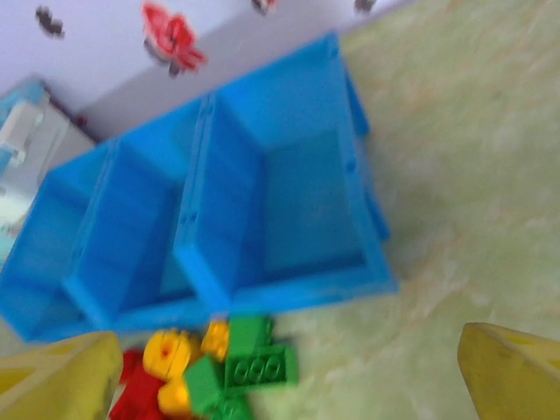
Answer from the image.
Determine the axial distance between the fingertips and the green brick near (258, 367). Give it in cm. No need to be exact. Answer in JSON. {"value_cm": 15}
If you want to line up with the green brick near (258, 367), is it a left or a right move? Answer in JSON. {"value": "left"}
